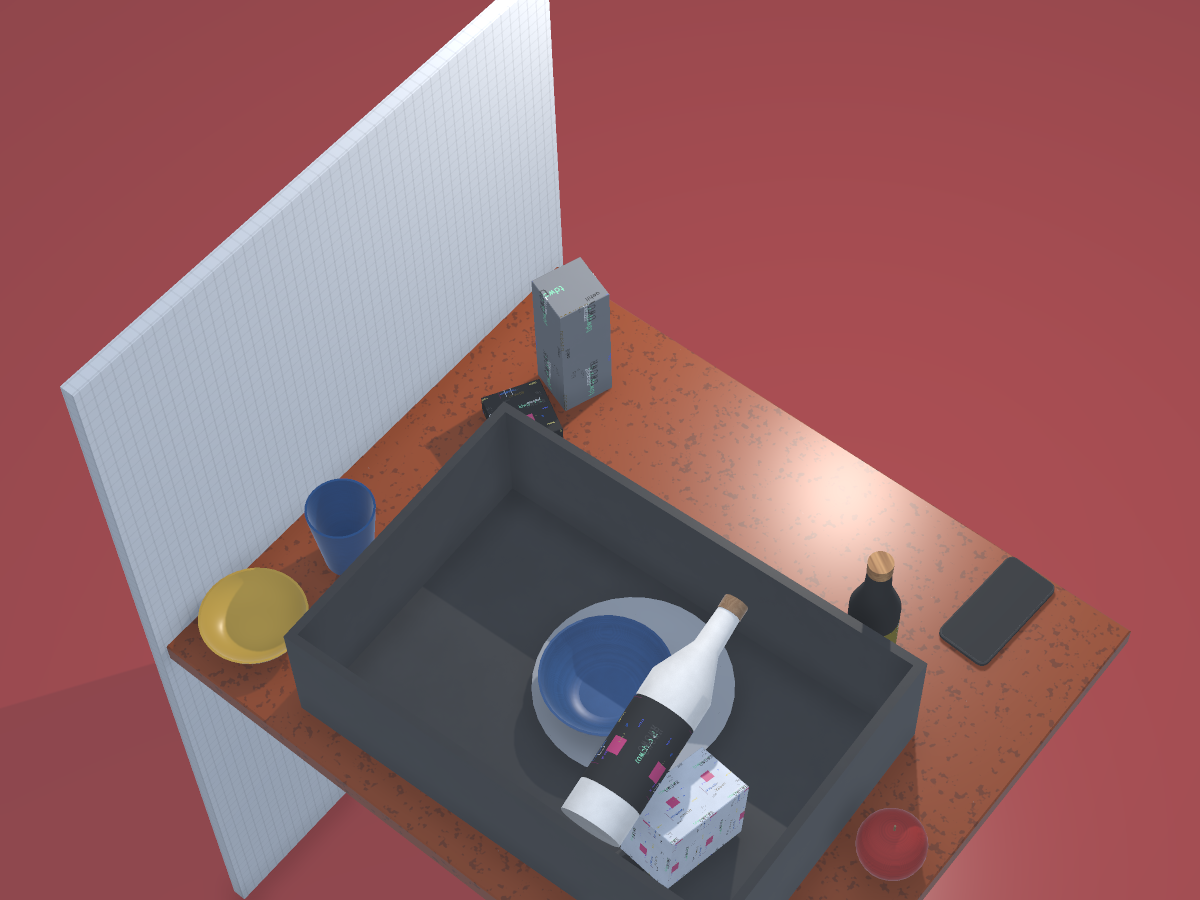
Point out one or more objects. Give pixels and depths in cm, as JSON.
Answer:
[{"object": "bottle", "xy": [651, 732], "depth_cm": 271.6}, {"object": "cup", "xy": [341, 521], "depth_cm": 306.7}]

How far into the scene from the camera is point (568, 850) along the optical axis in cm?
272.0

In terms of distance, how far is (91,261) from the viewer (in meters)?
4.27

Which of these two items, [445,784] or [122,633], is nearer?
[445,784]

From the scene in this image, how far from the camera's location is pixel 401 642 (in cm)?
300.5

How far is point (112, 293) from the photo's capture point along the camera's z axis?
422.9cm

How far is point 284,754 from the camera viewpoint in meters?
3.45

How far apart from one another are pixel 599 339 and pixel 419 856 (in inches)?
37.00

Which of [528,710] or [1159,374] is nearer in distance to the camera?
[528,710]

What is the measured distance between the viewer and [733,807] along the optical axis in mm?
2793

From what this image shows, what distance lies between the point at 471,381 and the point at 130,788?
93.4 centimetres

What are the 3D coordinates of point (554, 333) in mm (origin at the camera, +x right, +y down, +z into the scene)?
(-56, -143, 3075)

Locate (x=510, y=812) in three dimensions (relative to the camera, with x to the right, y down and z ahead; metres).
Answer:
(-0.098, 0.398, 2.753)

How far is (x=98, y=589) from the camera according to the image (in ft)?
12.81

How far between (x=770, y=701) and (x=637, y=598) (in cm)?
20.4

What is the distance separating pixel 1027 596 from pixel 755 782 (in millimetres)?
413

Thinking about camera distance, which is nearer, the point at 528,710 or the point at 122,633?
the point at 528,710

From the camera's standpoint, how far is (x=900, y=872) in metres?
2.78
